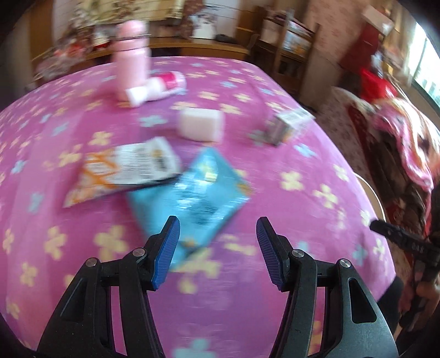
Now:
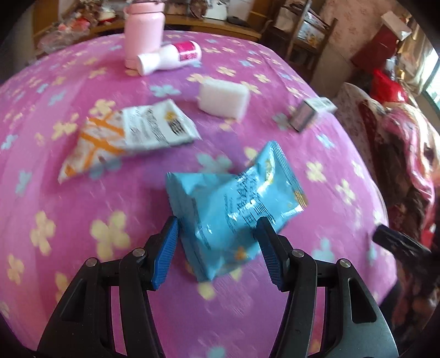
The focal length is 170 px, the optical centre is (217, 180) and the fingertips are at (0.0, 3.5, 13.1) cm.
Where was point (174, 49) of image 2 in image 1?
[158, 81]
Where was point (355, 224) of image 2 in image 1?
[338, 227]
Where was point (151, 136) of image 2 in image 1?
[141, 173]
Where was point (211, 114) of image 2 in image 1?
[192, 139]
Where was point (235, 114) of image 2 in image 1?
[211, 137]
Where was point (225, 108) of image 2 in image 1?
[202, 133]
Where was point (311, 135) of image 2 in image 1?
[289, 146]
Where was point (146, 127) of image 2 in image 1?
[137, 164]
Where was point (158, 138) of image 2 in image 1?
[147, 175]
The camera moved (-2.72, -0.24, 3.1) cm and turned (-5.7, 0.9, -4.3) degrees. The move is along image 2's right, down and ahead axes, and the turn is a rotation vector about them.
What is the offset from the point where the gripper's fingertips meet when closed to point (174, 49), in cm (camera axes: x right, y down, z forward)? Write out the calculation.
Same point in image 1: (158, 81)
Lens distortion: noticeable, but triangulation still works here
Corrected for the turn = (158, 81) rotated by (5.7, -0.9, 4.3) degrees = (160, 52)
Parallax in x = 160 - 174 = -14 px
Pixels from centre = 160 - 217 = -57 px
Depth = (focal length · move right - pixels from centre · move ahead) / parallax = (170 · (-2.72) - (-57) · 3.1) / (-14) = (-462.4 - (-176.7)) / (-14) = -285.7 / (-14) = 20.4 cm
Right of the camera ≈ -6.9 cm
Down from the camera ≈ -20.6 cm
From the fingertips = (right, down, depth) - fingertips = (-6.9, -20.6, 20.4) - (0.0, 3.5, 13.1) = (-6.9, -24.1, 7.3) cm
Between the fingers? no
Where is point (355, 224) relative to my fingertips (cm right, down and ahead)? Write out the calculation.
Same point in image 1: (338, 227)
Lens distortion: too large to triangulate
Estimated depth ≈ 18.0 cm
Right of the camera ≈ 20.0 cm
Down from the camera ≈ 6.5 cm
From the fingertips = (right, down, depth) - fingertips = (20.0, 6.5, 18.0) - (0.0, 3.5, 13.1) = (20.0, 3.0, 4.9) cm
Between the fingers? no
